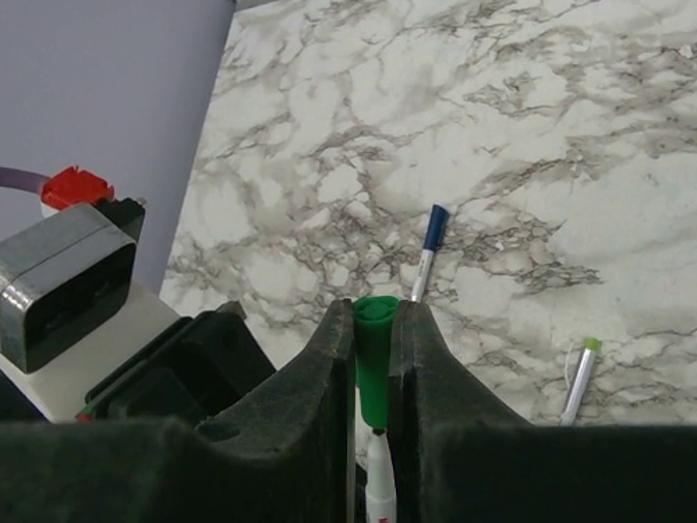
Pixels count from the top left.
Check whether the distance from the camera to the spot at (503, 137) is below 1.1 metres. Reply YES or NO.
YES
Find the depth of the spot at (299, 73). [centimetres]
~71.0 centimetres
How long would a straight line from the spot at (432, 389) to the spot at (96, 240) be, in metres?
~0.148 metres
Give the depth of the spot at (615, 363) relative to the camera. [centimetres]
~41.1 centimetres
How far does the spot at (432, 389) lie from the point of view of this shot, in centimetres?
~8.8 centimetres
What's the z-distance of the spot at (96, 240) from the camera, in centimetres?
~20.2 centimetres
